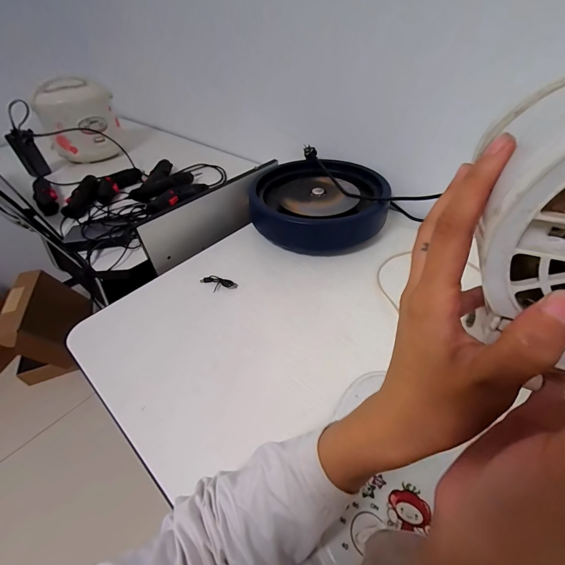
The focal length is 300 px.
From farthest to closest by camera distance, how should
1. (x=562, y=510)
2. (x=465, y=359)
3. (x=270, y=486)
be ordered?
(x=270, y=486)
(x=465, y=359)
(x=562, y=510)

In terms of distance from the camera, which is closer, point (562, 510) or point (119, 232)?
point (562, 510)

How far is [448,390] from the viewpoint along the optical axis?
13.7cm

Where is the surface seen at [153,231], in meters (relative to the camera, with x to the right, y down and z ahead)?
(-0.256, -0.101, 0.584)

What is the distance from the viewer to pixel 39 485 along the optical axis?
1.078 m

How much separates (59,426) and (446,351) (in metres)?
1.398

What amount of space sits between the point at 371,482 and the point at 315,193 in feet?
1.748

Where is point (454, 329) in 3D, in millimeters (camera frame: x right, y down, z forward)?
(82, 22, 141)

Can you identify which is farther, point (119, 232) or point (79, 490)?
point (79, 490)

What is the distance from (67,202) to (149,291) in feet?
1.454

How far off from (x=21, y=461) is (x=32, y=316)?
508mm

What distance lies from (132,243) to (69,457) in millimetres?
1012

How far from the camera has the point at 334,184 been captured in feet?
2.212

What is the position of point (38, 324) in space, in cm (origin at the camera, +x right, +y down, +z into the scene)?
(-90.4, 15.6, 109.6)

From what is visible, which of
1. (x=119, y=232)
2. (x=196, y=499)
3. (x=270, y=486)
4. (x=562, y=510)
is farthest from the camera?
(x=119, y=232)

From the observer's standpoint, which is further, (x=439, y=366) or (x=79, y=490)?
(x=79, y=490)

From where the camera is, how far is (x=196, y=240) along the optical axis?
2.210ft

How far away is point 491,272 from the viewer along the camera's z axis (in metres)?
0.119

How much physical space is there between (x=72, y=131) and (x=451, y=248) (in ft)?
3.541

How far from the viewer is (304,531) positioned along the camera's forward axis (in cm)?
21.0

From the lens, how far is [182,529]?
0.225 metres

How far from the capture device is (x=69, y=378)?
1188 mm

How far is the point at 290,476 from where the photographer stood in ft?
0.669
